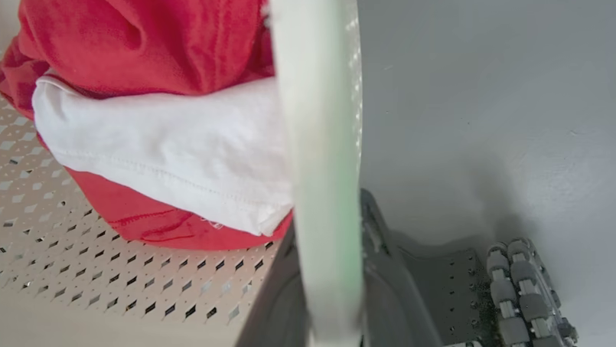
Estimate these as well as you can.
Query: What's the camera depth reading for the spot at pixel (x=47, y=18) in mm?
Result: Around 202 millimetres.
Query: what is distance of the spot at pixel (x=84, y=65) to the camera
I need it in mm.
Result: 204 millimetres from the camera.
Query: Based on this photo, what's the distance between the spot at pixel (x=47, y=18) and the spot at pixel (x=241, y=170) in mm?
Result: ~129 millimetres
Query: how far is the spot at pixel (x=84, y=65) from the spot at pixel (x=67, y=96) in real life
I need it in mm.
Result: That's roughly 20 millimetres.
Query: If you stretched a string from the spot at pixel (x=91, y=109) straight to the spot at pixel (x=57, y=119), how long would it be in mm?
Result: roughly 18 millimetres
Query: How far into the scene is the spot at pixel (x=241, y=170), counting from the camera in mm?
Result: Depth: 206 millimetres.
